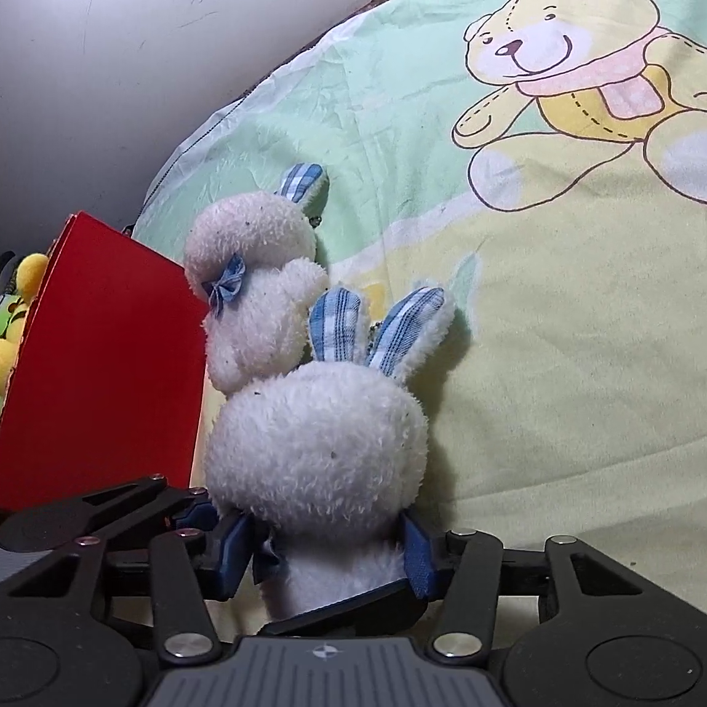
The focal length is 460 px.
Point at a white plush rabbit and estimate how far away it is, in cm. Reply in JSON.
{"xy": [319, 451], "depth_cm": 11.5}
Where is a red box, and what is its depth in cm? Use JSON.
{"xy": [104, 390], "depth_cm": 25.8}
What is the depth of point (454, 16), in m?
0.27
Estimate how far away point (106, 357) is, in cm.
26.3
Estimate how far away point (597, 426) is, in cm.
13.7
